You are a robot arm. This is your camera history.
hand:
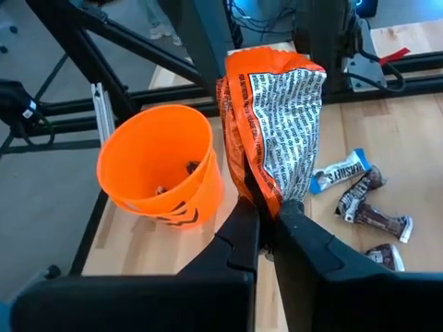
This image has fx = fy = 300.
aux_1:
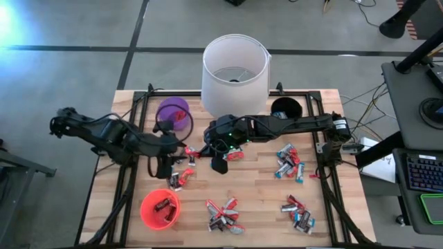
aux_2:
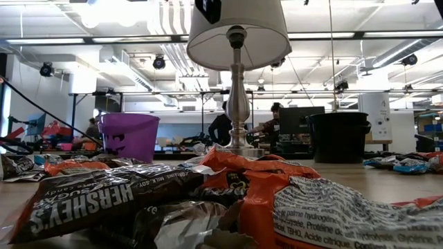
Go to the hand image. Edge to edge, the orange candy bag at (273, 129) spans 0.033 meters.
